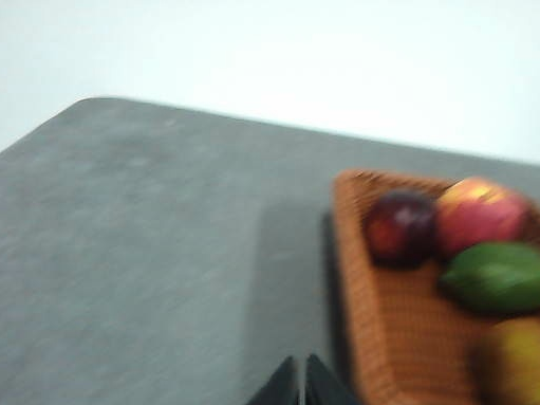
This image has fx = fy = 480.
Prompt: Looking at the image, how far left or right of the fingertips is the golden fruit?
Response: 127 mm right

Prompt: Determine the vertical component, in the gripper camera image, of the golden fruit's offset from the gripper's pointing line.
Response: 83 mm down

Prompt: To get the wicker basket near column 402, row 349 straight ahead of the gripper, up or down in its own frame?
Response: Down

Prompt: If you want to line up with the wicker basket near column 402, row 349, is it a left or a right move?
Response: Right

